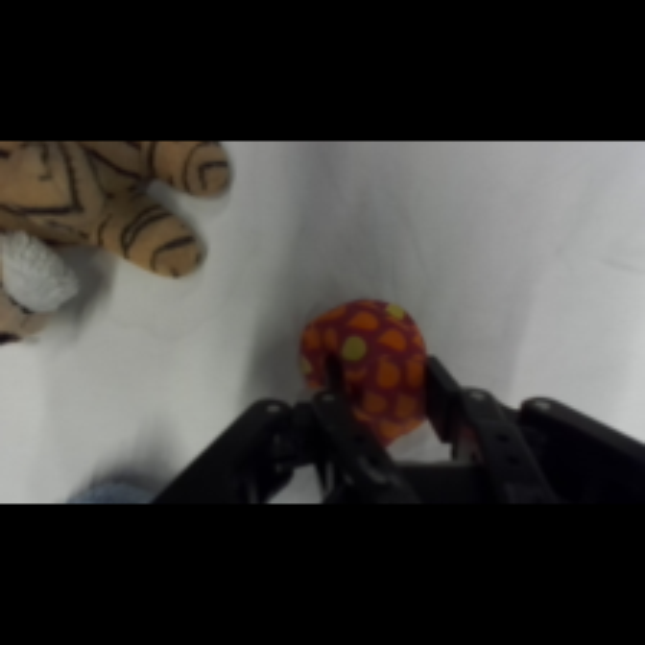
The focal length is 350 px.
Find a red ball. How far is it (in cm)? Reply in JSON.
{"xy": [367, 361], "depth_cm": 14.1}
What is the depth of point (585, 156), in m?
0.196
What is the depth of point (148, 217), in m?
0.151
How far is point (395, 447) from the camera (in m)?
0.188
